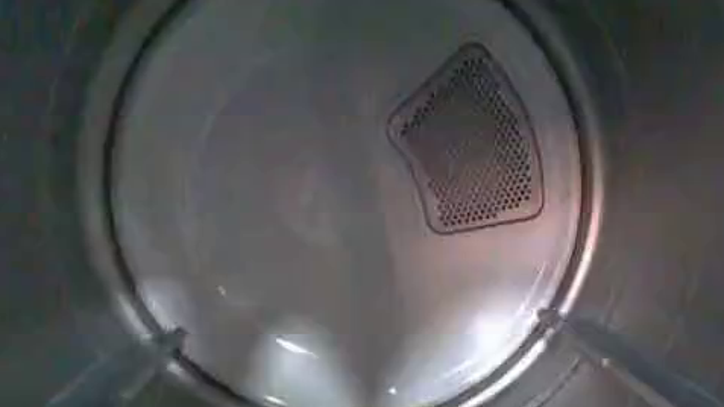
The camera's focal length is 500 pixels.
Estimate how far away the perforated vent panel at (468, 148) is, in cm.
63.7
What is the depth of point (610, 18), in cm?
50.5
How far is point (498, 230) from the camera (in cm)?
68.0
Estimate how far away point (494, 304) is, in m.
0.703
